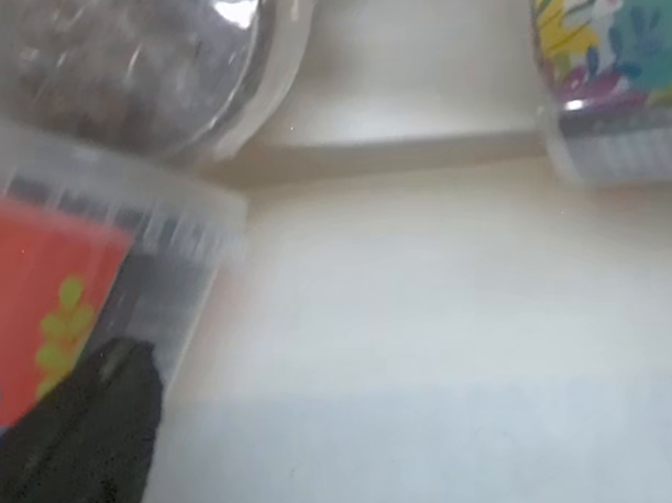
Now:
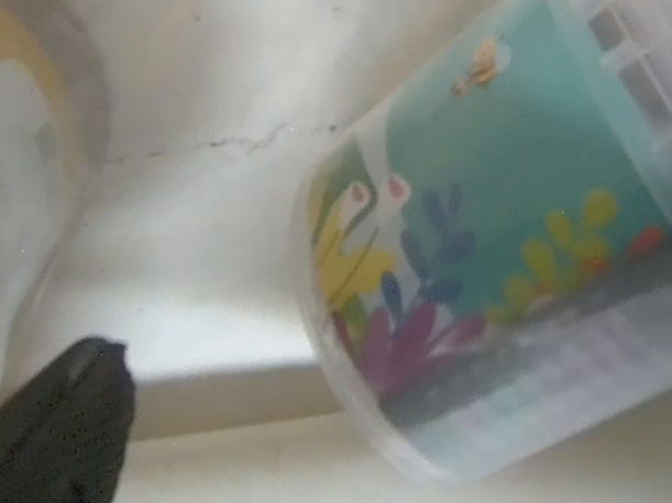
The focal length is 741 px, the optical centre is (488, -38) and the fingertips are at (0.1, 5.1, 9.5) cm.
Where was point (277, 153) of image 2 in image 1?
out of view
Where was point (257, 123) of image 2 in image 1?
out of view
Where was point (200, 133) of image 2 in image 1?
out of view
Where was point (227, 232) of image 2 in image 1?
[412, 38]
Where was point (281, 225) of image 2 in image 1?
[451, 34]
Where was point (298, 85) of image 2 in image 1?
out of view
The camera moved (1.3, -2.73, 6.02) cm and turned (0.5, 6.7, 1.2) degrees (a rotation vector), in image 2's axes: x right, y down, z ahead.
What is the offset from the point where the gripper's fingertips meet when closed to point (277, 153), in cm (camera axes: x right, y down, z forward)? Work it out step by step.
Match in image 1: out of view, so can't triangulate
Depth by eye ≈ 15.9 cm
Right of the camera ≈ -4.5 cm
Down from the camera ≈ 3.8 cm
From the fingertips = (right, down, depth) - fingertips = (-4.5, 3.8, 15.9) - (0.1, 5.1, 9.5) = (-4.6, -1.3, 6.4) cm
Between the fingers? no
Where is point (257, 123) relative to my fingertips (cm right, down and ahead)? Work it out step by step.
Match in image 1: out of view, so can't triangulate
Depth by eye ≈ 15.8 cm
Right of the camera ≈ -4.9 cm
Down from the camera ≈ 3.2 cm
From the fingertips = (right, down, depth) - fingertips = (-4.9, 3.2, 15.8) - (0.1, 5.1, 9.5) = (-5.0, -1.9, 6.3) cm
Between the fingers? no
